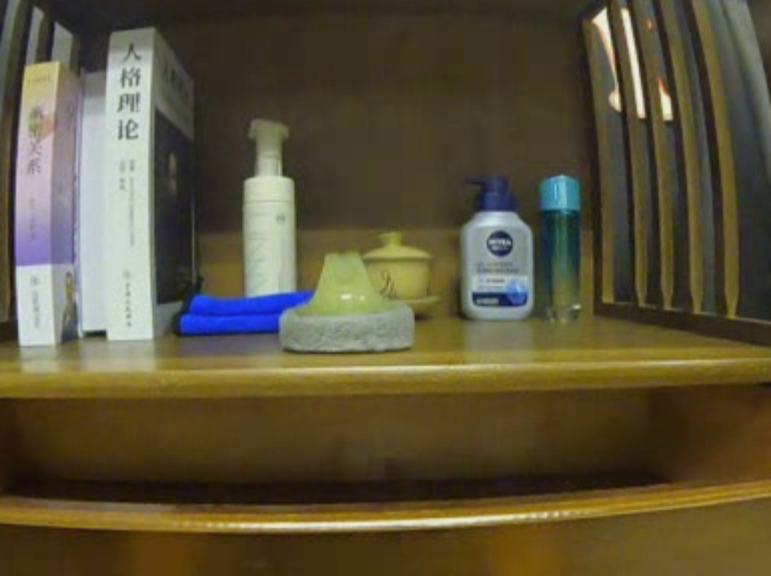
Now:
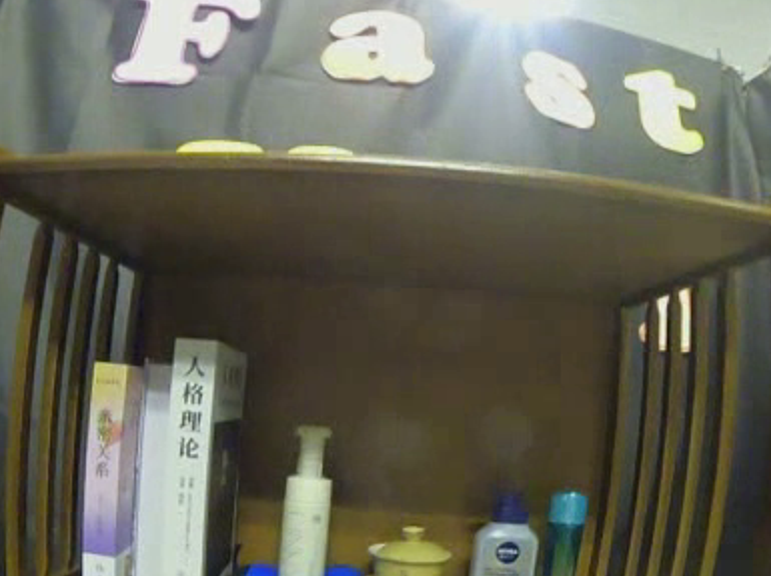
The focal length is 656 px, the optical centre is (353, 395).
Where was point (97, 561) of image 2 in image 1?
[31, 273]
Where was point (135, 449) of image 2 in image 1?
[71, 150]
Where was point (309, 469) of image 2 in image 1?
[268, 168]
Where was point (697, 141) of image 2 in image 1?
out of view
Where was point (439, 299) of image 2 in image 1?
[389, 21]
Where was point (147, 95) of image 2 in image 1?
out of view
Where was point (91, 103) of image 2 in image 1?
out of view
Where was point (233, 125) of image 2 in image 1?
out of view
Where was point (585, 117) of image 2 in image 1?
out of view
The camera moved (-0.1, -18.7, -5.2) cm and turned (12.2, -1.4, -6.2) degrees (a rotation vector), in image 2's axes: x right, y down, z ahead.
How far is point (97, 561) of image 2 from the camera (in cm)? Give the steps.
Same point in image 1: (31, 273)
Lens distortion: too large to triangulate
Depth by eye ~ 49.3 cm
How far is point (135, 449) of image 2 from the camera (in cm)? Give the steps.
Same point in image 1: (71, 150)
Lens distortion: too large to triangulate
Depth by eye ~ 52.1 cm
